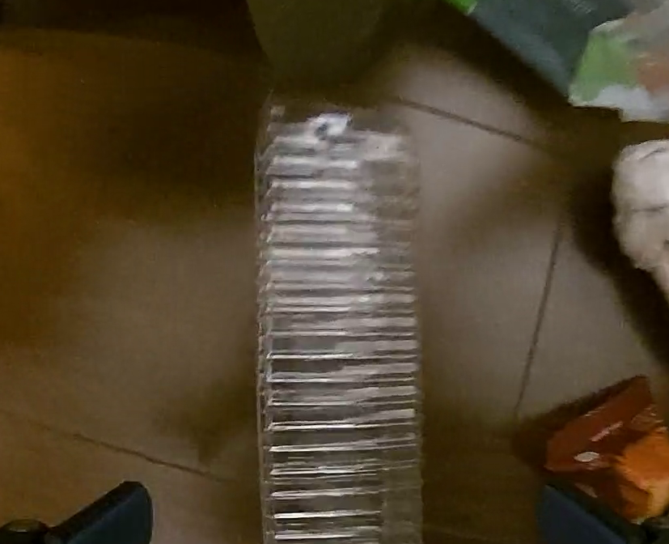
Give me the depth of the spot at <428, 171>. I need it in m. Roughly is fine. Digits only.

0.20

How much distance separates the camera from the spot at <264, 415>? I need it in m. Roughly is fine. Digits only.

0.19

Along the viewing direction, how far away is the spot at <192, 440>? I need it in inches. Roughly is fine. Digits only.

8

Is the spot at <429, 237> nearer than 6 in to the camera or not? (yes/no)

no

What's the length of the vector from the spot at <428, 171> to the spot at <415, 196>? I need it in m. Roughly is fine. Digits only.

0.01

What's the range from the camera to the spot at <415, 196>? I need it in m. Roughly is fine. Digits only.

0.20

